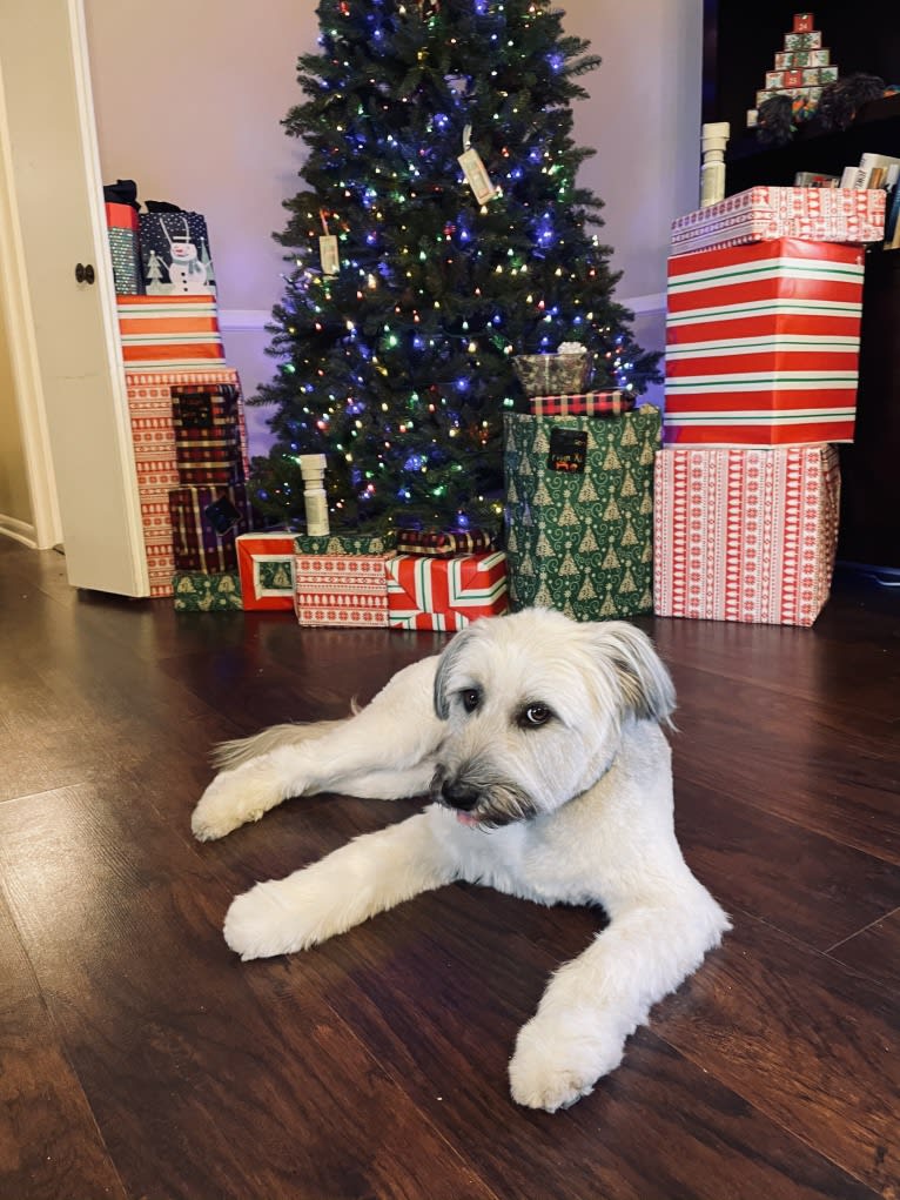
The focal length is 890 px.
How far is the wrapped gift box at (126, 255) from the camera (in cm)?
319.7
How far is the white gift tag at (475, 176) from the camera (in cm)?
289.8
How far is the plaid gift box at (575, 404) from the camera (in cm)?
267.4
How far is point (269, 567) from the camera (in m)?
3.119
